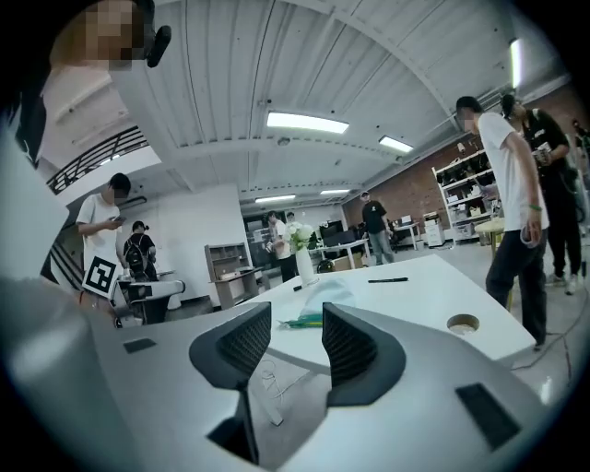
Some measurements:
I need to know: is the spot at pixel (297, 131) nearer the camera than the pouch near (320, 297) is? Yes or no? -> no
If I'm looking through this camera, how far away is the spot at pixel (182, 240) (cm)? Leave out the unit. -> 253.2
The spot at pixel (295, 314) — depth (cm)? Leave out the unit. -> 38.2
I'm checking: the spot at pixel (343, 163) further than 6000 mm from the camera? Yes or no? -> no
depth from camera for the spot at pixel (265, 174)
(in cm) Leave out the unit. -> 329.5
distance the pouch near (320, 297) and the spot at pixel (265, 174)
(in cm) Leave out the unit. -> 348.1
